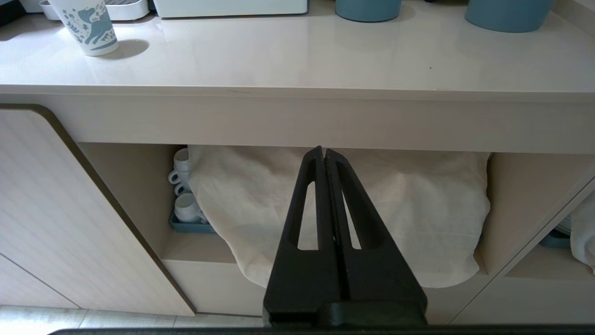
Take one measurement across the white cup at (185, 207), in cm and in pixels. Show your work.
Actual size ≈ 7.5 cm
Opposite edges: (179, 196), (193, 221)
Apparent size = √((193 − 179)² + (221 − 196)²) = 29 px
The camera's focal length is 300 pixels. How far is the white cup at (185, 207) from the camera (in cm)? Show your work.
Distance = focal length × actual size / apparent size = 300 × 7.5 / 29 = 77.6 cm
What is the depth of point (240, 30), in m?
0.519
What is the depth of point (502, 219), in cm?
66.1
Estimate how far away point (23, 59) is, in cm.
46.2
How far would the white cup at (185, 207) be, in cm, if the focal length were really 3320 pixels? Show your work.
Distance = focal length × actual size / apparent size = 3320 × 7.5 / 29 = 858.6 cm
